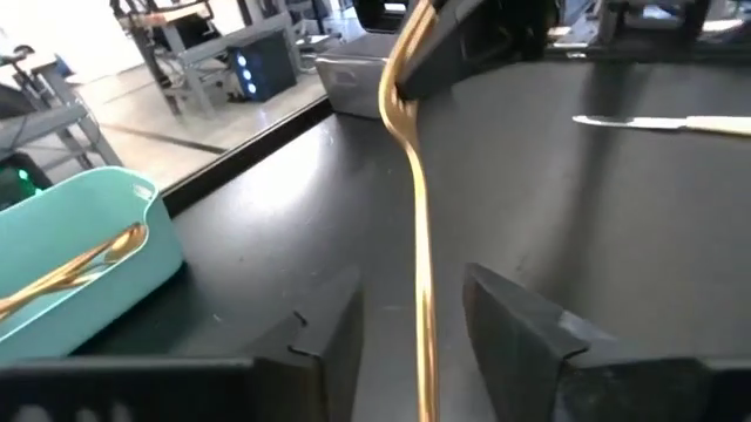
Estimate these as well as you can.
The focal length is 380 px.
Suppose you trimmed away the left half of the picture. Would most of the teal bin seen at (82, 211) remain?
no

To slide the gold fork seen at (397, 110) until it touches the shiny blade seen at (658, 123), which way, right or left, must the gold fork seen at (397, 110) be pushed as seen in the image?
right

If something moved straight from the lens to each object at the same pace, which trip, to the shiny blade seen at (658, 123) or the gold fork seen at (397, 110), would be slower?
the shiny blade

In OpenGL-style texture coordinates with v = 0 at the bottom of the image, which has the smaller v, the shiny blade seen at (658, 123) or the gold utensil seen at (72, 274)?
the gold utensil

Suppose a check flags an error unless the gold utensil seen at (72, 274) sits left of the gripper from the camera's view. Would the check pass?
yes

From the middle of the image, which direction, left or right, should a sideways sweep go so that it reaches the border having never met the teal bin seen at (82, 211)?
right

